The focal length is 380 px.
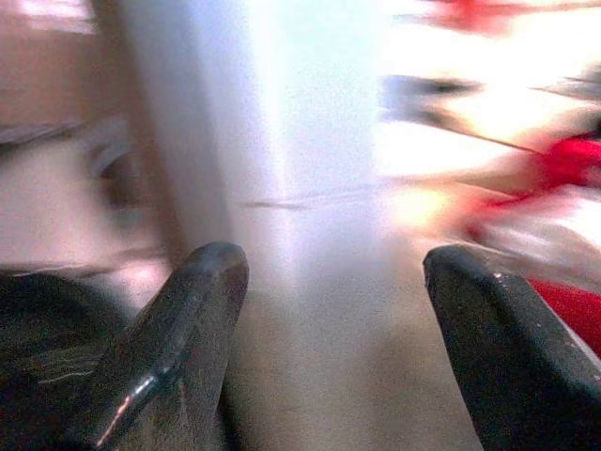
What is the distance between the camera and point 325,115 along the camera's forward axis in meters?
0.32

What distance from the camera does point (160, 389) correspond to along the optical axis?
56 millimetres

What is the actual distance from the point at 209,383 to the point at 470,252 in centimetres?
6.3

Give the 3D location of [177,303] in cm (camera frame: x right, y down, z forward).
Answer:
(-2.3, 1.4, 6.9)

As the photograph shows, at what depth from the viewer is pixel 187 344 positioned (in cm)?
6.2

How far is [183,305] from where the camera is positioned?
0.224 feet

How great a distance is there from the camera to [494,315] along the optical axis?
7.0cm

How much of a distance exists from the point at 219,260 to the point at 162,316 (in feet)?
0.07

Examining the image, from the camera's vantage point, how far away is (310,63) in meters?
0.29

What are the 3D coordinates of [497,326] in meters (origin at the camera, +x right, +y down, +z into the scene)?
(0.035, 0.018, 0.069)

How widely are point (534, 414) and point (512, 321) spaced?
1.4 centimetres

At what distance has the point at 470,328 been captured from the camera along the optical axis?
0.257ft

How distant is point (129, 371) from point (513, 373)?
2.44 inches

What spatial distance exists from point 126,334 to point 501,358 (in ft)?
0.21

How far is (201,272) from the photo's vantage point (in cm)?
7.9

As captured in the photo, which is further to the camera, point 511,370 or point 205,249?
point 205,249

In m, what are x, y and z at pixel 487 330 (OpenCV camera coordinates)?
(0.035, 0.020, 0.072)

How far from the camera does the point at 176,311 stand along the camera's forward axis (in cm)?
6.7

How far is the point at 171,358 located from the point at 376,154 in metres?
0.31
